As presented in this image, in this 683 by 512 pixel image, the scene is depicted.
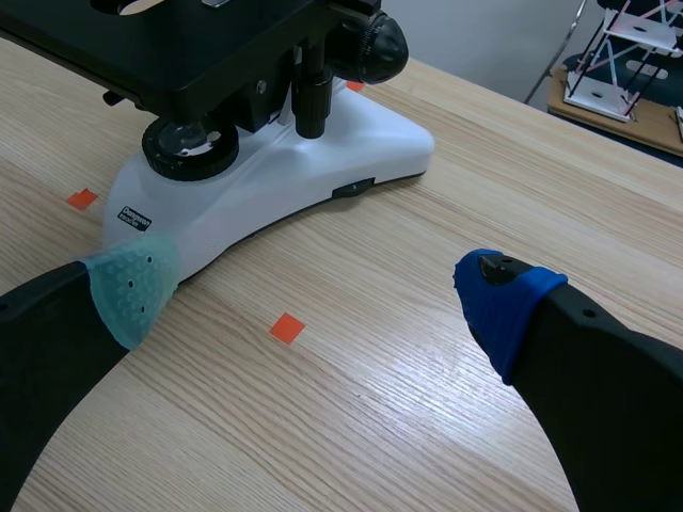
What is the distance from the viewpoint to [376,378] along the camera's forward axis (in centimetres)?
29.4

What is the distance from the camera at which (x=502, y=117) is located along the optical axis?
0.485 metres

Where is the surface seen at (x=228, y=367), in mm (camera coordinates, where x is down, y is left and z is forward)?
(78, 82, 286)

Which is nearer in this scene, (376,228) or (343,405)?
(343,405)

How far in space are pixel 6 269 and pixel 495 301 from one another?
1.172 ft

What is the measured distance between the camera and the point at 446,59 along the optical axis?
4.344 feet

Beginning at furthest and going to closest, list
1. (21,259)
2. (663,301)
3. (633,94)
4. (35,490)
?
(633,94)
(663,301)
(21,259)
(35,490)

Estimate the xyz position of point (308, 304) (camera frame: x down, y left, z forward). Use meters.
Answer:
(0.039, 0.030, 0.320)

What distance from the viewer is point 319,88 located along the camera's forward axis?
0.271 meters

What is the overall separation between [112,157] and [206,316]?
19.4 centimetres

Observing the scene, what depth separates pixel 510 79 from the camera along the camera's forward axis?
141.4cm

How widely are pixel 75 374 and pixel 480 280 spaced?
101 mm

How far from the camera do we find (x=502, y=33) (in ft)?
4.176

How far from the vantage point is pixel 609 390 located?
7.4cm

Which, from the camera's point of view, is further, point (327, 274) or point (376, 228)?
point (376, 228)

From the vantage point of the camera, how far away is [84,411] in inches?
10.27

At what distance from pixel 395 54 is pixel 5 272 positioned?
32.8 centimetres
